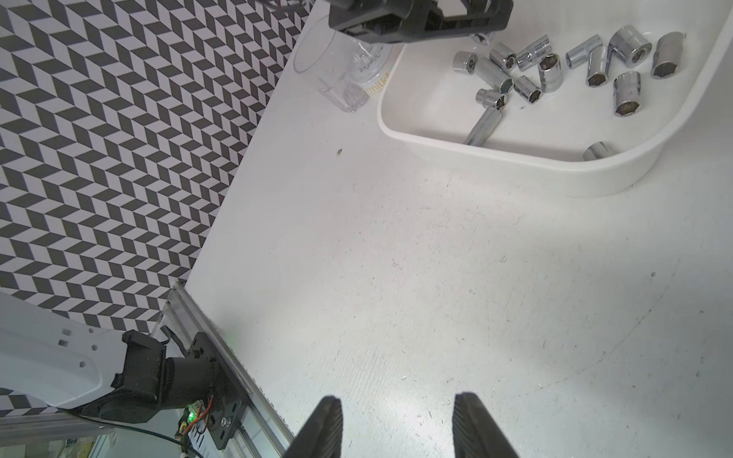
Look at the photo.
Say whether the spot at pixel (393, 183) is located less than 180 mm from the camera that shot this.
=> No.
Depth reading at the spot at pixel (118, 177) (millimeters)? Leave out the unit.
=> 528
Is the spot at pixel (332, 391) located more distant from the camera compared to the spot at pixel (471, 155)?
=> Yes.
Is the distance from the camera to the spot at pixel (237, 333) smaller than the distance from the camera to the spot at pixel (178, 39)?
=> Yes.
